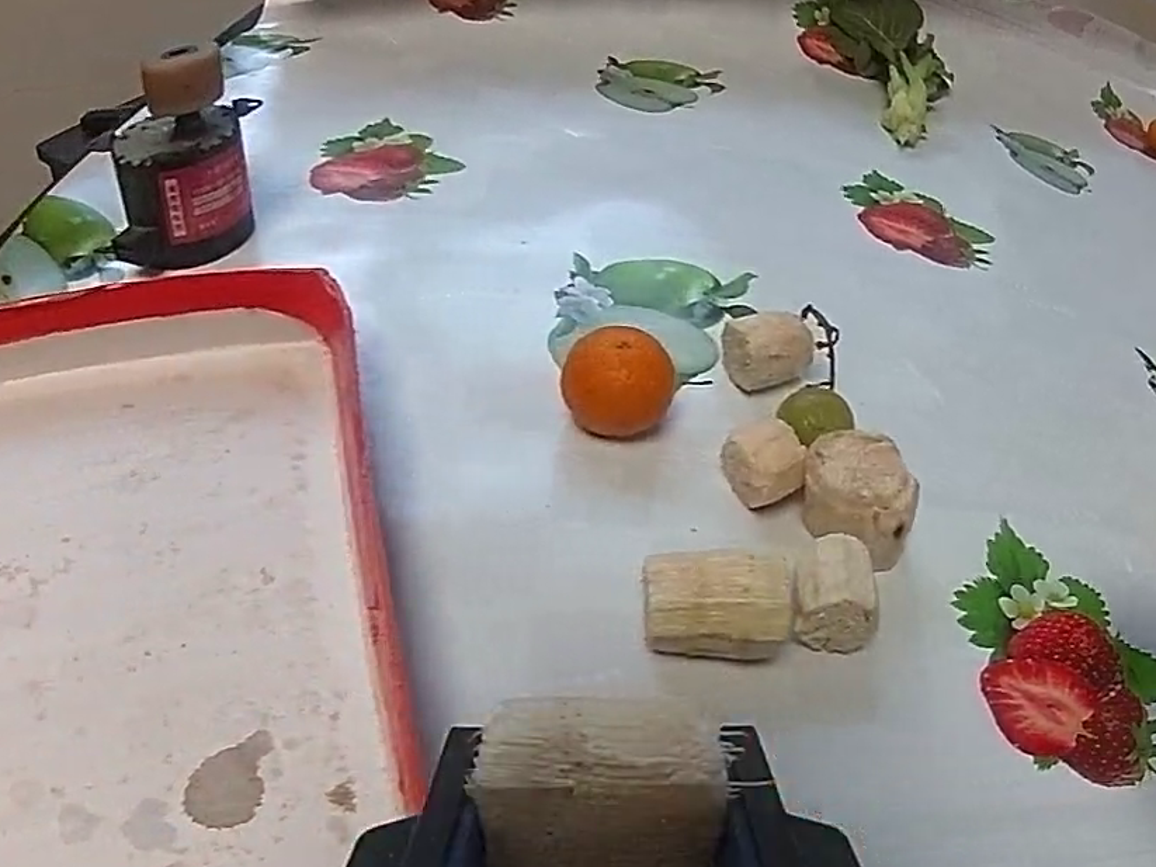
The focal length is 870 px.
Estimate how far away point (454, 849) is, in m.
0.095
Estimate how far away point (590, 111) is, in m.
0.446
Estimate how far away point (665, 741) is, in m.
0.110
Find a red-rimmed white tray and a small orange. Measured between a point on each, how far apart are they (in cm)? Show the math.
Red-rimmed white tray: at (52, 665), depth: about 19.8 cm
Small orange: at (622, 380), depth: about 26.3 cm
Difference in the image plane: about 17.5 cm
Depth difference = 26.3 - 19.8 = 6.5 cm
Distance = sqrt(difference in the image plane^2 + depth difference^2) = sqrt(17.5^2 + 6.5^2) = 18.7 cm
